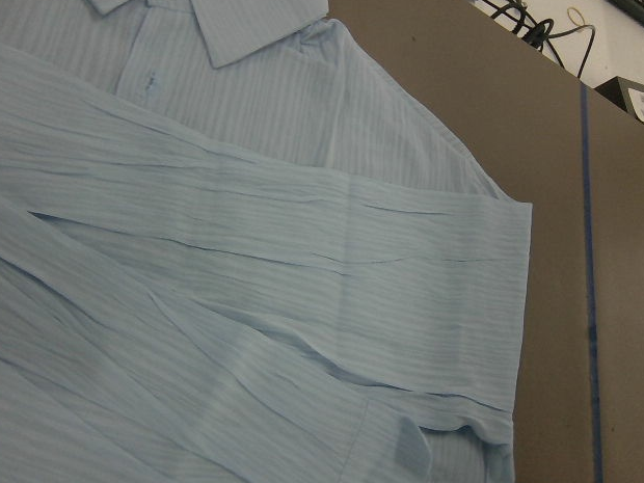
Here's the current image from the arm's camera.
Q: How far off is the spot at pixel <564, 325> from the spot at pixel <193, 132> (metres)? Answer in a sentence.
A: The 3D distance between the spot at pixel <193, 132> and the spot at pixel <564, 325> comes to 0.319 m.
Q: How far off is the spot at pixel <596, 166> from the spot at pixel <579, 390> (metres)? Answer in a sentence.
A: The 3D distance between the spot at pixel <579, 390> and the spot at pixel <596, 166> comes to 0.227 m.
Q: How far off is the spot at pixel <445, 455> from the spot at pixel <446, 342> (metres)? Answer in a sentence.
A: The 3D distance between the spot at pixel <446, 342> and the spot at pixel <445, 455> comes to 0.069 m.
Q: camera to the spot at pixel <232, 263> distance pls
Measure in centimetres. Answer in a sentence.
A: The spot at pixel <232, 263> is at a depth of 26.3 cm.
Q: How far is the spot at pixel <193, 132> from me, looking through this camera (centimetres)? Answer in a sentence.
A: The z-distance from the camera to the spot at pixel <193, 132> is 27.2 cm.
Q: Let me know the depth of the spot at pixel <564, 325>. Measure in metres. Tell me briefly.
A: The spot at pixel <564, 325> sits 0.389 m from the camera.
